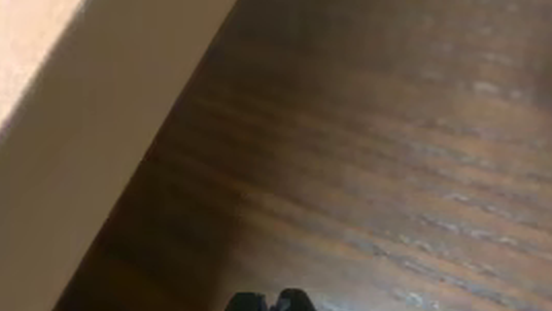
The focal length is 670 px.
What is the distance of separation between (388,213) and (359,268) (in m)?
0.017

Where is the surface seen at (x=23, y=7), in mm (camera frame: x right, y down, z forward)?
(-59, -35, 153)

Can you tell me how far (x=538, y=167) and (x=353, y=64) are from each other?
2.21 inches

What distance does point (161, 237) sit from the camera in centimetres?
20.7

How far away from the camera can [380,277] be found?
18.1cm

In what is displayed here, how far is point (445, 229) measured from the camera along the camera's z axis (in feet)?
0.576

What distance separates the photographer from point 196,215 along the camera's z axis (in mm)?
203

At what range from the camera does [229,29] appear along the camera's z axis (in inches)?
8.06

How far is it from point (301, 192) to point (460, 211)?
0.143 ft

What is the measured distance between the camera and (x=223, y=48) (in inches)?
8.06

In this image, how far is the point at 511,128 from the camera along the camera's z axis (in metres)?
0.171

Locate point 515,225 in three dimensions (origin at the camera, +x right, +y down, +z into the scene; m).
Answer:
(0.060, 0.017, 0.169)

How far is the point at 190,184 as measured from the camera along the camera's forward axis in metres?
0.205

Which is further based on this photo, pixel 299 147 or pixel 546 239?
pixel 299 147

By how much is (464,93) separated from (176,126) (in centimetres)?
8.7

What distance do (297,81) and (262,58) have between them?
0.014 m

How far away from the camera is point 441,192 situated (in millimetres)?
177

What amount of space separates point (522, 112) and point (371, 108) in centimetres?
3.9

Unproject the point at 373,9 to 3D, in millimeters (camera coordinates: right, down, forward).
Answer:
(28, -42, 188)
